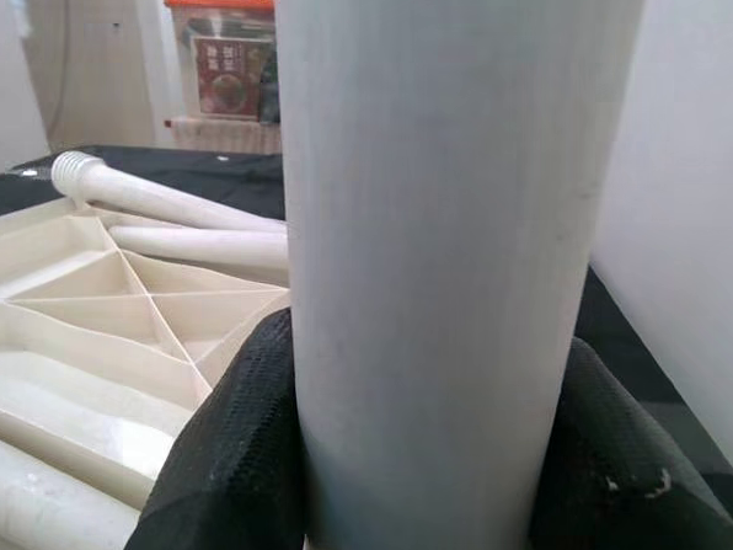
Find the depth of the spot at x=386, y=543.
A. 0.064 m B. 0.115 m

A

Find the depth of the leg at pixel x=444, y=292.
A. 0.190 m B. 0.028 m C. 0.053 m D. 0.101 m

C

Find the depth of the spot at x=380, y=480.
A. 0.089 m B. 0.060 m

B

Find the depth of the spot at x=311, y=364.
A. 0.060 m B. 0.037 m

A

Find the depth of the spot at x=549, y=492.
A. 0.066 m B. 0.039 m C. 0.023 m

A

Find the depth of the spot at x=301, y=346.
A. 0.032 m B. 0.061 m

B

